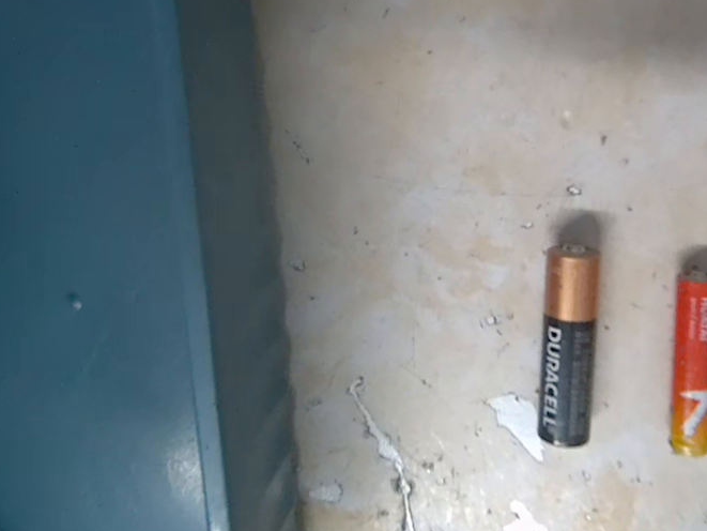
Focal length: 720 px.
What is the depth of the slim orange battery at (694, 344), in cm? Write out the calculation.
Real size ≈ 4.5 cm
Endpoints: (690, 455), (698, 269)
Size in the image = √((698 - 690)² + (455 - 269)²) = 186 px
Distance from the camera = focal length · real size / size in the image = 720 · 4.5 / 186 = 17.4 cm
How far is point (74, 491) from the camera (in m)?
0.24
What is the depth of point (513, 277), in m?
0.20
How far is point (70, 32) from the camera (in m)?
0.21
